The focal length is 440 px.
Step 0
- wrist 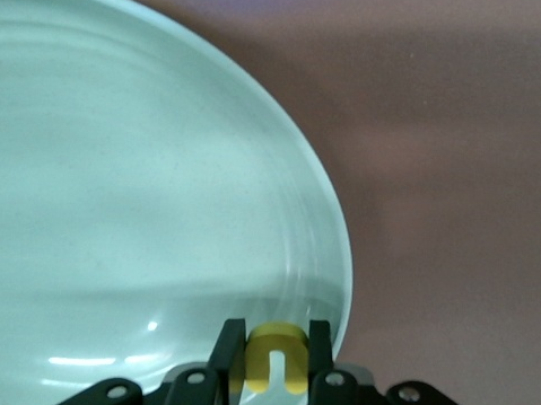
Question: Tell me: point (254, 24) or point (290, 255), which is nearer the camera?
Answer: point (254, 24)

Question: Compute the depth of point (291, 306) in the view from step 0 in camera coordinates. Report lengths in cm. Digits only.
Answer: 16.7

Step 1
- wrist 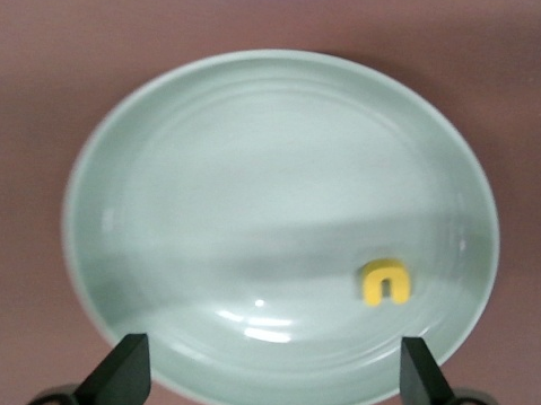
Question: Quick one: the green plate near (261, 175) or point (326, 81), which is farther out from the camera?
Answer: green plate near (261, 175)

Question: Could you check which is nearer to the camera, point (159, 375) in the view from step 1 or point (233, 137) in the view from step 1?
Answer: point (233, 137) in the view from step 1

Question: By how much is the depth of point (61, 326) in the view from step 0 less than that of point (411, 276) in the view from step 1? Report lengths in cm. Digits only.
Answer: 4.4

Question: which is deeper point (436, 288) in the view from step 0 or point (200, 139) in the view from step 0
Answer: point (436, 288) in the view from step 0

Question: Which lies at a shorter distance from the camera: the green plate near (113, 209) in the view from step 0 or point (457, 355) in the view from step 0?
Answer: green plate near (113, 209) in the view from step 0

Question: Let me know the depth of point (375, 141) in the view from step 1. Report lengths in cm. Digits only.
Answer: 19.0

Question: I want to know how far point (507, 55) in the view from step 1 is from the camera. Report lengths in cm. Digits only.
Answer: 17.3

